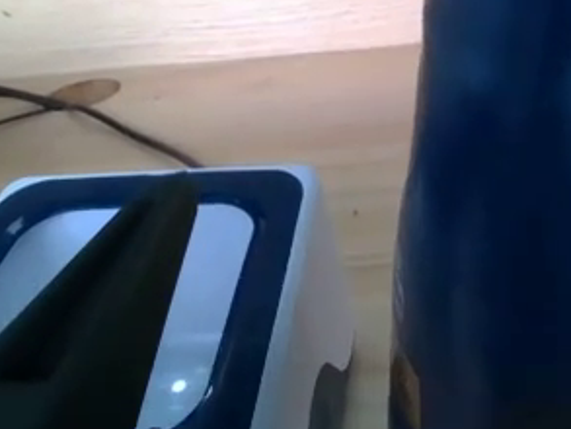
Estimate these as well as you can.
The camera is separated from the surface at <137, 295> by 9.6 centimetres.
In camera coordinates, the surface at <55, 39> has a depth of 47.4 centimetres.
Straight-line distance, the surface at <273, 116> to the surface at <55, 39>: 19.2 centimetres.
The surface at <273, 116> appears at a camera distance of 37.3 centimetres.
